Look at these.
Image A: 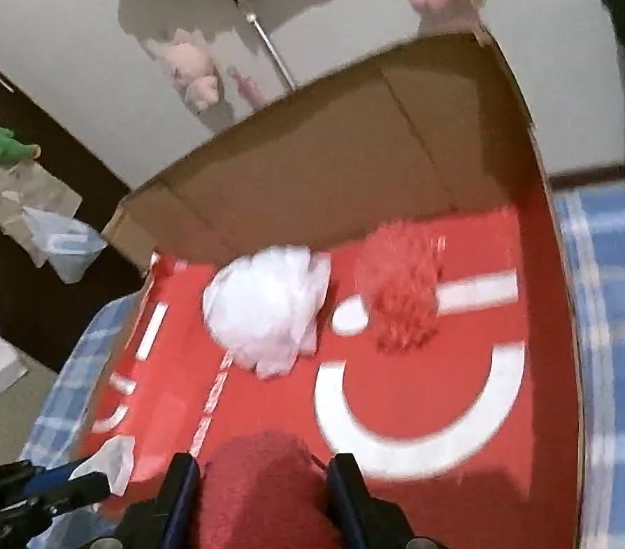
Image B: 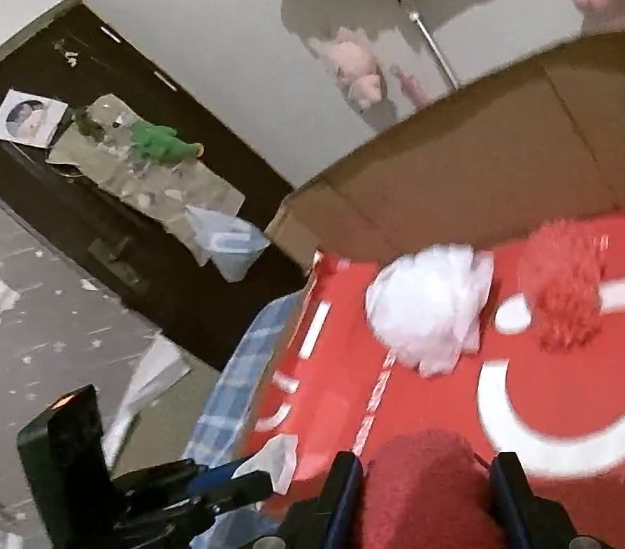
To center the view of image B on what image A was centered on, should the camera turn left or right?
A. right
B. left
A
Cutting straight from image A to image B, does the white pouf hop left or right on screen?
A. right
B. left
A
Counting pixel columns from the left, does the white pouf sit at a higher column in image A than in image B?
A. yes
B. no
B
